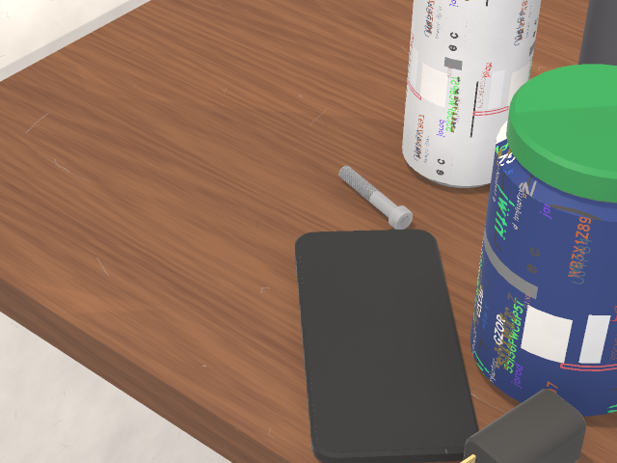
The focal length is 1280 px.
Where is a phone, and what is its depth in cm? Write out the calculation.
Location: (381, 349)
Opposite edges: (304, 353), (458, 340)
Apparent size = sqrt((458 - 304)^2 + (353 - 340)^2) = 155 px
Actual size: about 7.3 cm
Distance from the camera = focal length * actual size / apparent size = 1280 * 7.3 / 155 = 60.3 cm
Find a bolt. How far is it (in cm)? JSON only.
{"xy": [377, 199], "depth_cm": 68.3}
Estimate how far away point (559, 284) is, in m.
0.525
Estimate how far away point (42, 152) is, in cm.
72.6
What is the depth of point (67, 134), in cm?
74.0
